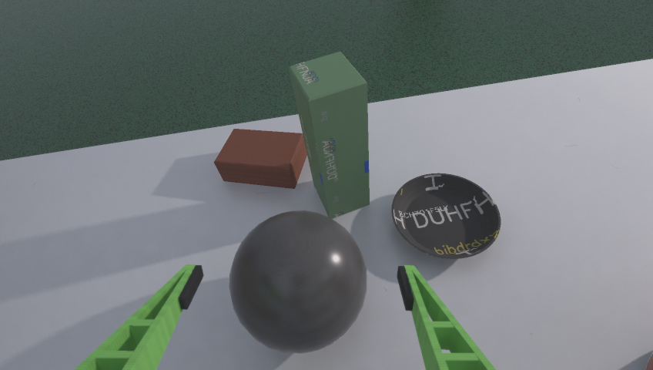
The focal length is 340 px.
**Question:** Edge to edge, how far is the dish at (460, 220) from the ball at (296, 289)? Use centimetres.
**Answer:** 3.3

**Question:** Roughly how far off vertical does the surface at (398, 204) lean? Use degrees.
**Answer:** 37

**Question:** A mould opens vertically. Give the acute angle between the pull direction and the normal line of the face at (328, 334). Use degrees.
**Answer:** 79

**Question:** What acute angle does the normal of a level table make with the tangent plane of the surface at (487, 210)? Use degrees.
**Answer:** 39

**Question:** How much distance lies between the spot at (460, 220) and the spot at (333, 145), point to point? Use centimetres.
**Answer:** 9.4

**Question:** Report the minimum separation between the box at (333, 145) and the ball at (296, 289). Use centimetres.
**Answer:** 2.3

